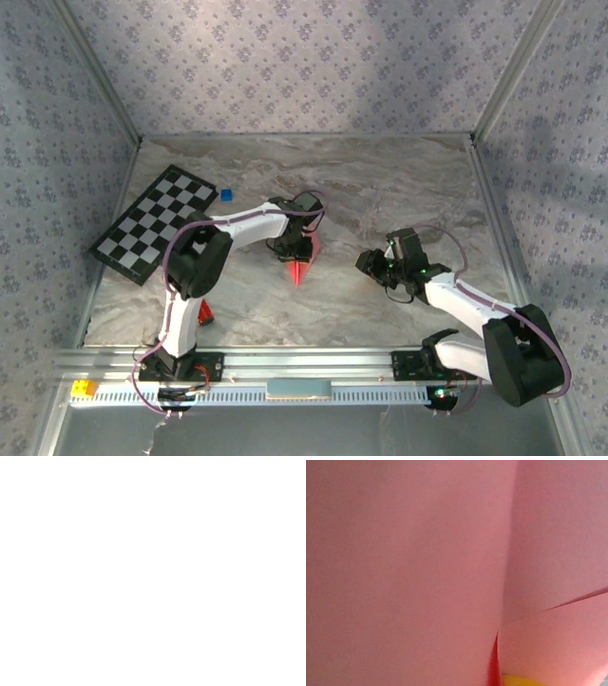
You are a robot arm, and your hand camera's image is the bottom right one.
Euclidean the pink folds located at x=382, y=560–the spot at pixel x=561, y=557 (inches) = 1.9
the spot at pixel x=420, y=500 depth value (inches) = 2.6
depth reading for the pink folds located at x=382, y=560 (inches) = 2.8
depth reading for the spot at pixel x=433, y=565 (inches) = 2.9
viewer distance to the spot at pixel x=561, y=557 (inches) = 2.9
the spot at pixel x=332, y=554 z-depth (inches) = 2.8
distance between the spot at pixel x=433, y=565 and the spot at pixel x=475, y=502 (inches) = 0.8
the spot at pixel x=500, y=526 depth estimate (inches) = 2.8
